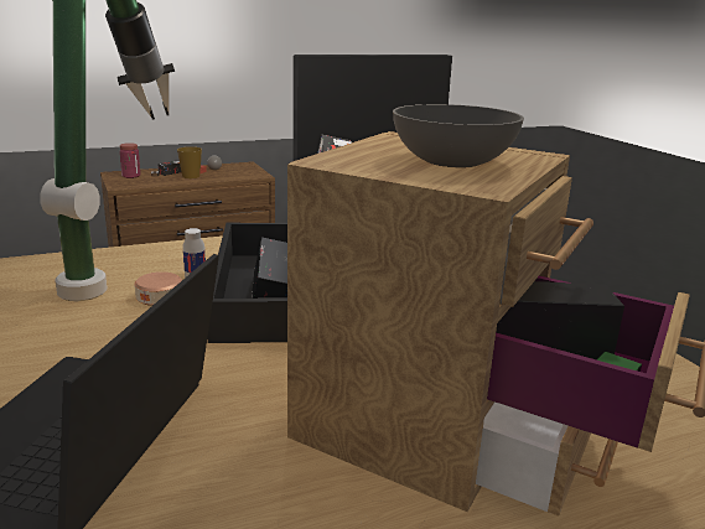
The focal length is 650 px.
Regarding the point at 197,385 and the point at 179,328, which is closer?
the point at 179,328

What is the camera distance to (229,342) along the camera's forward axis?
41.58 inches

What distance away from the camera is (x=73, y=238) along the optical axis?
1.149 metres

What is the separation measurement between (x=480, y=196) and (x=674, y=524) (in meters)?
0.436

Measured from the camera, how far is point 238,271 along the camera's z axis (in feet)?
4.356

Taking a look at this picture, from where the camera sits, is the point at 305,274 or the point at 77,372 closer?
the point at 77,372

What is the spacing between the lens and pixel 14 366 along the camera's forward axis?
38.00 inches

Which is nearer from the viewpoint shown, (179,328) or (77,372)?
(77,372)

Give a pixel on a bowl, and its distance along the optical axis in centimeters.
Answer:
(456,138), 66.4 centimeters

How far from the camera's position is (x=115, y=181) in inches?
90.95

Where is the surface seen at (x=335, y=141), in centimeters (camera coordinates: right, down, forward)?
(-3.3, -23.4, 123.6)

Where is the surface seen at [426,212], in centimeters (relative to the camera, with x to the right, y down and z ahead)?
(7.2, -5.1, 63.5)

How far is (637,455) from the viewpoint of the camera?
831 millimetres

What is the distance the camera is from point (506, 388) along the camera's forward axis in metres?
0.684

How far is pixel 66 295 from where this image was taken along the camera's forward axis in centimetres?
117.1

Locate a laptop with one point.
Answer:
(97, 430)

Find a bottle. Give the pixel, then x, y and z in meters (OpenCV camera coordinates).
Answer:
(192, 250), at (-0.314, -0.027, 1.265)

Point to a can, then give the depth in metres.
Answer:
(155,286), 1.167 metres

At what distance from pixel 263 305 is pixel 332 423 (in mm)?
306

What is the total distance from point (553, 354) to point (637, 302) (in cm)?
19.0

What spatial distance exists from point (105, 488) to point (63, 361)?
1.053 feet
